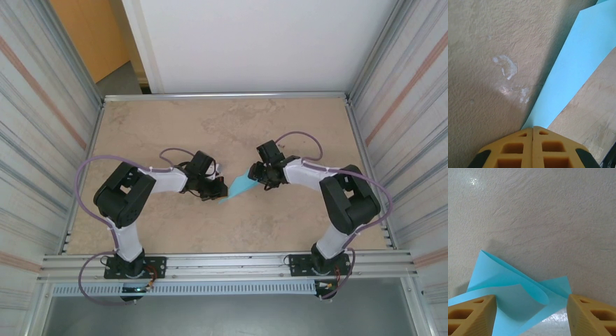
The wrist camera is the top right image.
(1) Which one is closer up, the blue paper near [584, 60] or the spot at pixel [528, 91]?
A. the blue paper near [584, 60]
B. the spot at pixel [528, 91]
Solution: B
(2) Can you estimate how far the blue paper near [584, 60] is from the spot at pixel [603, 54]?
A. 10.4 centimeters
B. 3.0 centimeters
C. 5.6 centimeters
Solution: B
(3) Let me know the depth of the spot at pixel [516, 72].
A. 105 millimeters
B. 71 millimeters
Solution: B
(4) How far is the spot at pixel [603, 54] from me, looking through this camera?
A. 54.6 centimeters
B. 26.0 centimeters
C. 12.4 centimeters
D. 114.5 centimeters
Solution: C
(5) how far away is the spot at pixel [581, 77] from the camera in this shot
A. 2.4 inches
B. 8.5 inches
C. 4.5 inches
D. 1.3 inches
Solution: C
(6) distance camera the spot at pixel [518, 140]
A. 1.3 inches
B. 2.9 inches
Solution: B
